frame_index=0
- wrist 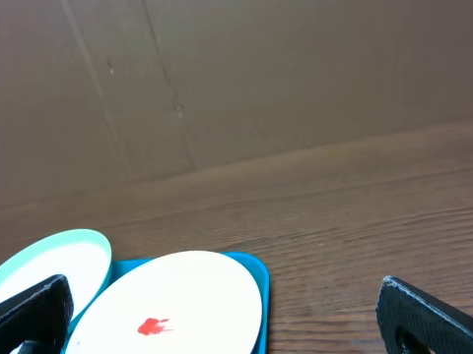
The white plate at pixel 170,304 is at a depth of 33 centimetres.
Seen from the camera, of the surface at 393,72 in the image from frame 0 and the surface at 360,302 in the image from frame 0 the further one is the surface at 393,72 in the image from frame 0.
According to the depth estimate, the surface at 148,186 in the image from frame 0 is 62 centimetres from the camera.
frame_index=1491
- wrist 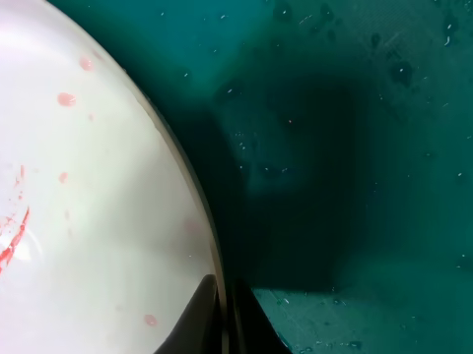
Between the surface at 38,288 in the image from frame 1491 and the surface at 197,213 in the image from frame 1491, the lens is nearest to the surface at 197,213 in the image from frame 1491.
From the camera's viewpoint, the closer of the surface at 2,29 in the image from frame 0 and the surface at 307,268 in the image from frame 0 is the surface at 307,268 in the image from frame 0.
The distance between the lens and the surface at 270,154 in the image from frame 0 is 61 centimetres.
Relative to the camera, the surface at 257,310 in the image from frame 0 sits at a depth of 28 centimetres.
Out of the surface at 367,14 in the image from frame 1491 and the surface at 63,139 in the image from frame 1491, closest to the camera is the surface at 367,14 in the image from frame 1491.
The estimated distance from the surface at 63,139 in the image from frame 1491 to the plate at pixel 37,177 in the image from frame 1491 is 2 centimetres.
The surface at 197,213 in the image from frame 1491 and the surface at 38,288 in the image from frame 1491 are 7 centimetres apart.
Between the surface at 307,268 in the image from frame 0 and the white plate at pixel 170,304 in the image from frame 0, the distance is 15 centimetres.
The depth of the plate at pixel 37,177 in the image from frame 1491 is 11 centimetres.
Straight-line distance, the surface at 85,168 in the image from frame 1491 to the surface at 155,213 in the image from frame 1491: 3 centimetres.
